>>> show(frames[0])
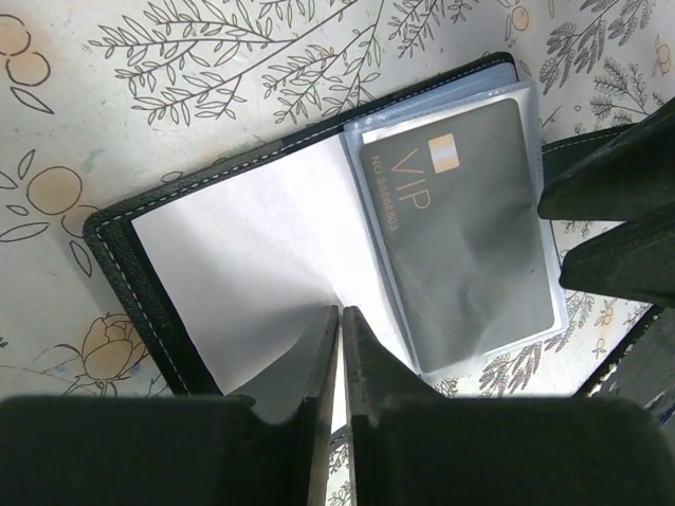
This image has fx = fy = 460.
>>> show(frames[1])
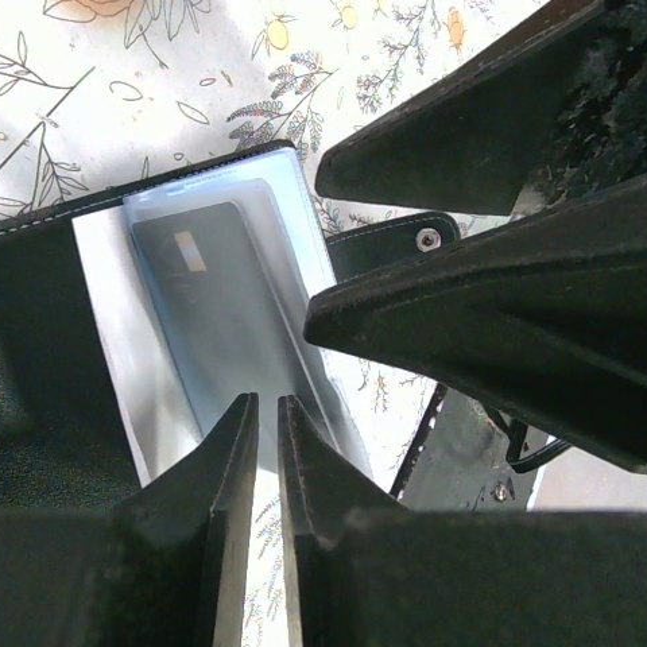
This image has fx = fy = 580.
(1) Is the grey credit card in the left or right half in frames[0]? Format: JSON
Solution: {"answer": "right"}
